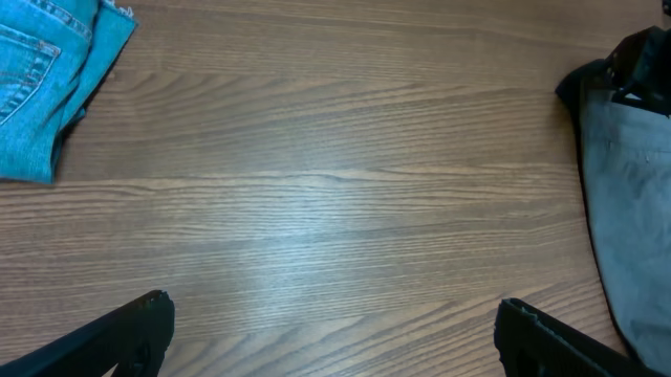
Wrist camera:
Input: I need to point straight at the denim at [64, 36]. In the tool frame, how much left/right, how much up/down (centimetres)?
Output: 25.6 cm left and 6.2 cm up
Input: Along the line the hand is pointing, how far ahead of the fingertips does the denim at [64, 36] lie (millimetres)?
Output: about 277 mm
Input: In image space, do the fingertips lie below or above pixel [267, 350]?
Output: above
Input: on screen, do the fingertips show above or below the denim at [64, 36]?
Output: below
